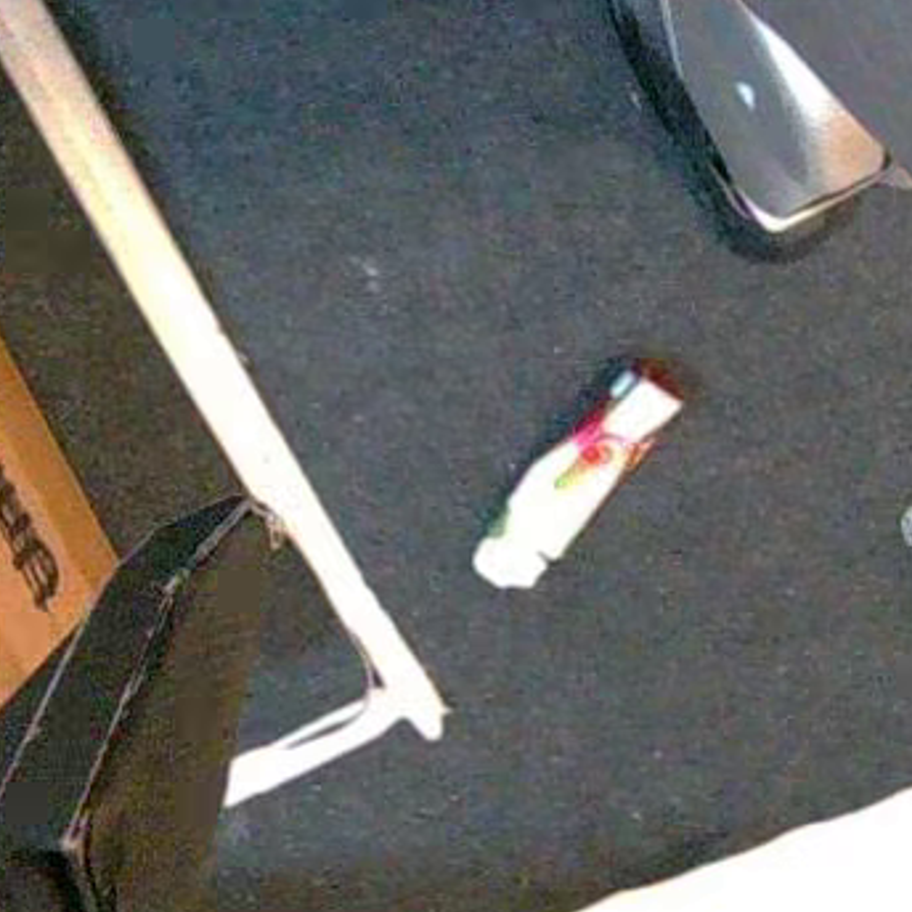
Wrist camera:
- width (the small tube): 44 millimetres
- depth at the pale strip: 606 millimetres
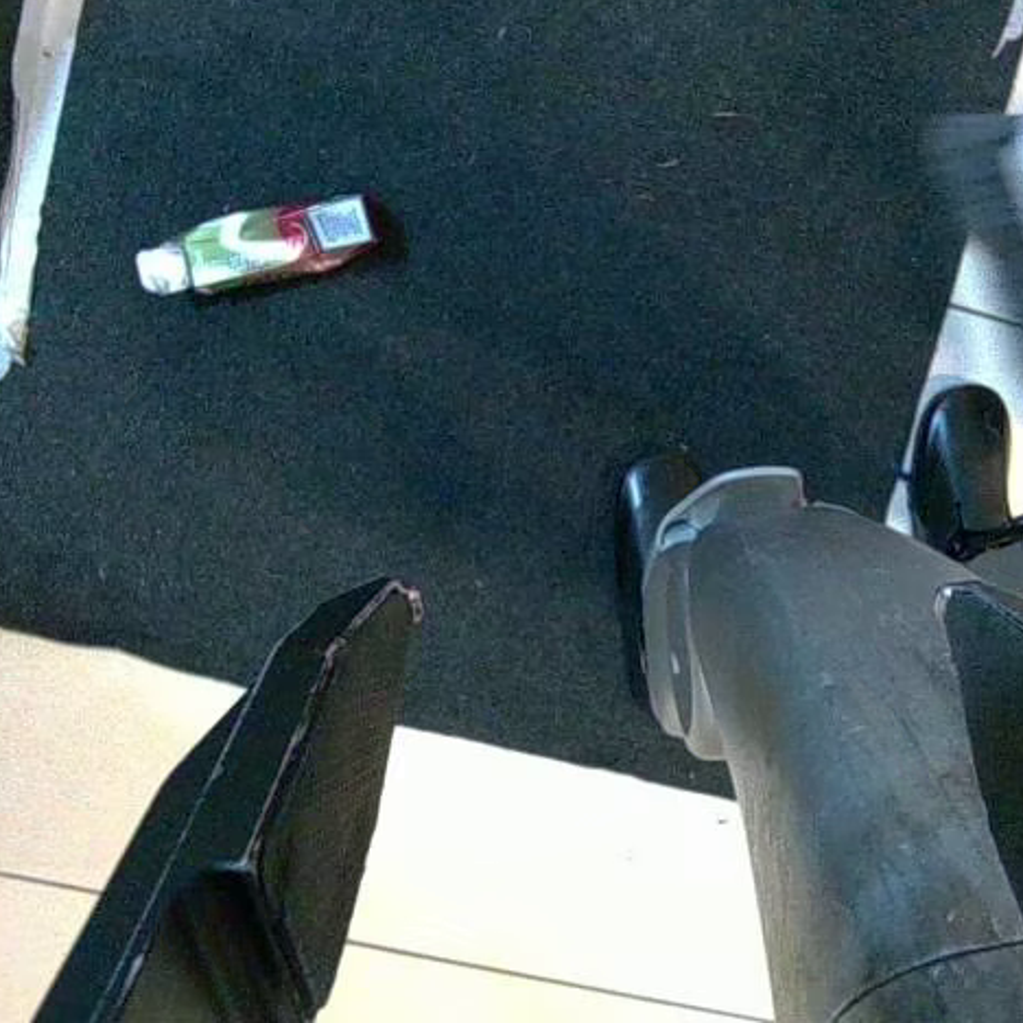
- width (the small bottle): 46 millimetres
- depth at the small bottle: 583 millimetres
